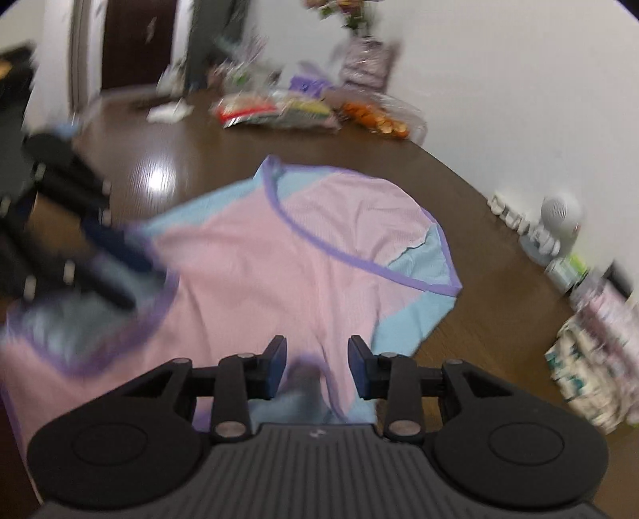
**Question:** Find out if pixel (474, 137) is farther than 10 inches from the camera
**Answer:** Yes

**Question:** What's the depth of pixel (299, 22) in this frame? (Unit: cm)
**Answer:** Around 122.0 centimeters.

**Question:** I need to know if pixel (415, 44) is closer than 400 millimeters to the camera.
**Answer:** No

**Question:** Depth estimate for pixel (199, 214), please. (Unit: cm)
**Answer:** 29.1 centimeters from the camera.

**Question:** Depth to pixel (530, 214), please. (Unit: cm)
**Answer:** Maybe 47.3 centimeters.

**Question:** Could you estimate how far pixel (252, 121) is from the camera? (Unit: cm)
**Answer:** Depth: 53.1 centimeters.

